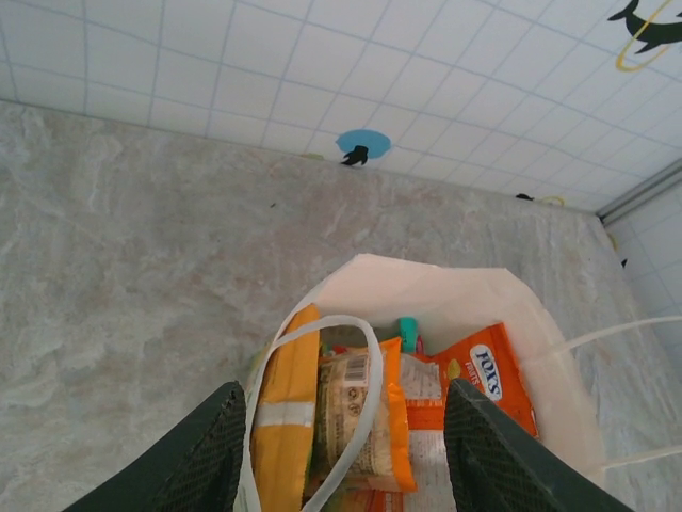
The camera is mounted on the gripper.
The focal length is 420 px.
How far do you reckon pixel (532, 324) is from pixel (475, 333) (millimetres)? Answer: It's about 44 mm.
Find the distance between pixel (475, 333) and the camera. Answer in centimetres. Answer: Looks like 31.7 cm.
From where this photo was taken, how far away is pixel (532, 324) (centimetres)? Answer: Estimated at 28.6 cm.
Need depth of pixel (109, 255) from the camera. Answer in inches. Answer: I'd say 17.4 in.
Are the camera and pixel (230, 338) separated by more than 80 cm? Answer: No.
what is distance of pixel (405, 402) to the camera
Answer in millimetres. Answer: Looks like 270 mm.
